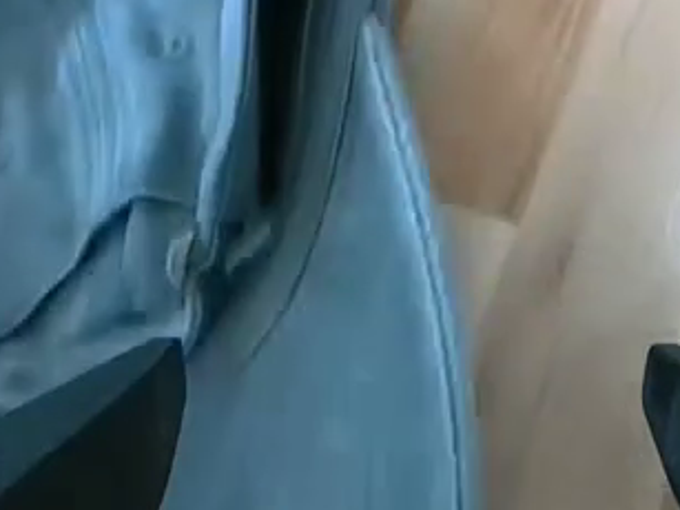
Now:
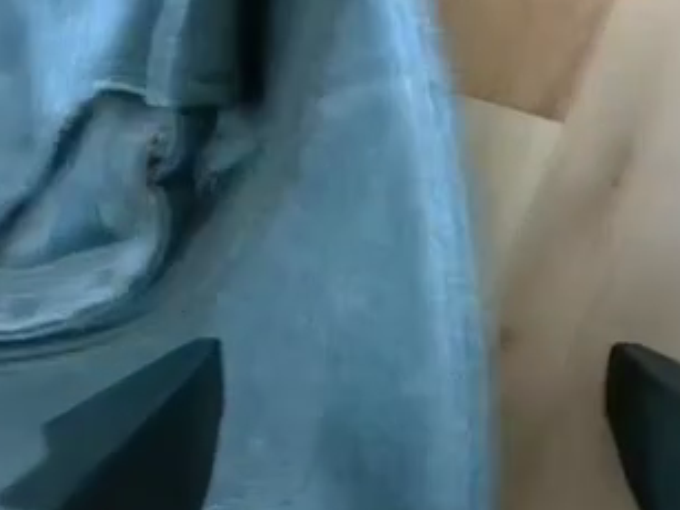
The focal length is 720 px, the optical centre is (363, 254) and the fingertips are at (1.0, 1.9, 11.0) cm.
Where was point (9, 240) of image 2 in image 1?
[49, 320]
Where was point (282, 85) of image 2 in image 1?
[295, 195]
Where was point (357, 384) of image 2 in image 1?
[365, 445]
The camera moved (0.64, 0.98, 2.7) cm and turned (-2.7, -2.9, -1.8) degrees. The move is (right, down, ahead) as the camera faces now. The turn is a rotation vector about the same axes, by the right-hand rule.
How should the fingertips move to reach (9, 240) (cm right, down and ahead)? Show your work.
Same point in image 1: (49, 320)
Lens distortion: small
Without the rotation = (49, 320) rotated by (2.7, 2.9, 1.8) degrees = (91, 276)
Parallax in x = 91 − 9 = 82 px
Pixels from centre = 91 − 363 = -272 px
Depth = (focal length × move right − pixels from centre × move ahead) / parallax = (720 × 0.64 − (-272) × 2.7) / 82 = (460.8 − (-734.4)) / 82 = 1195.2 / 82 = 14.6 cm
Right of the camera = (x − centre x) × depth / focal length = (9 − 363) × 14.6 / 720 = -7.2 cm
Down from the camera = (y − centre y) × depth / focal length = (240 − 254) × 14.6 / 720 = -0.3 cm
From the fingertips = (right, down, depth) − fingertips = (-7.2, -0.3, 14.6) − (1.0, 1.9, 11.0) = (-8.2, -2.2, 3.6) cm
Between the fingers? no
